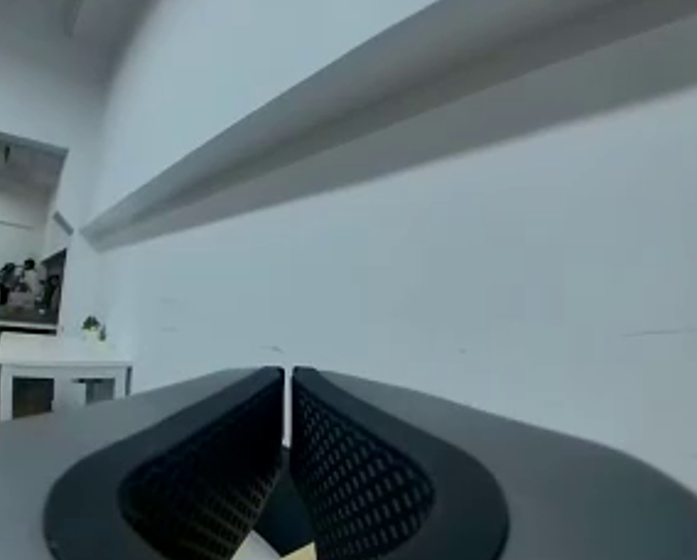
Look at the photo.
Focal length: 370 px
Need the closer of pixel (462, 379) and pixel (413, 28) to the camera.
It's pixel (413, 28).
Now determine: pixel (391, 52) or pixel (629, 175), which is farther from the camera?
pixel (391, 52)
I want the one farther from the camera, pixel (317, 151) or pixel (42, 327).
The farther one is pixel (42, 327).
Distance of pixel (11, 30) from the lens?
Maybe 168.7 cm.
